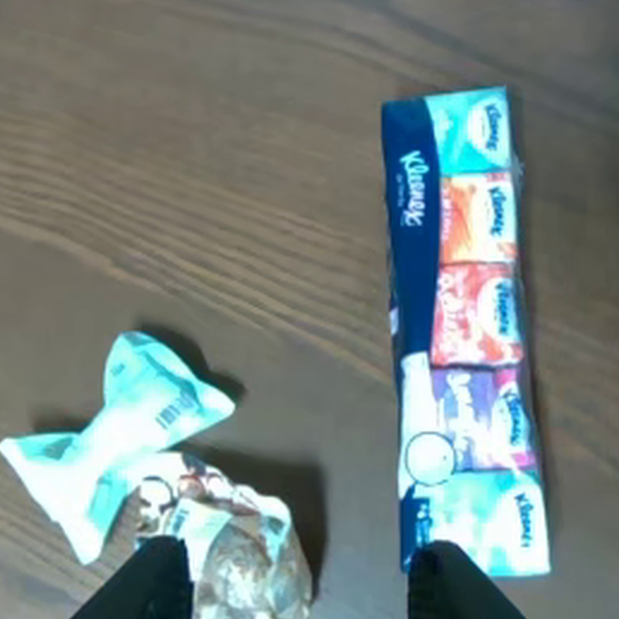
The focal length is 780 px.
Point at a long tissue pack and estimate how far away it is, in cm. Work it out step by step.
Position in the image: (469, 466)
Endpoints: (394, 340), (524, 330)
Size in the image = sqrt((524 - 394)^2 + (340 - 330)^2) = 130 px
True size ≈ 6.8 cm
Distance from the camera = focal length * true size / size in the image = 780 * 6.8 / 130 = 40.8 cm
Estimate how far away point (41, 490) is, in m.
0.451
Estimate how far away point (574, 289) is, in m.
0.470
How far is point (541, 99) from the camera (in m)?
0.504
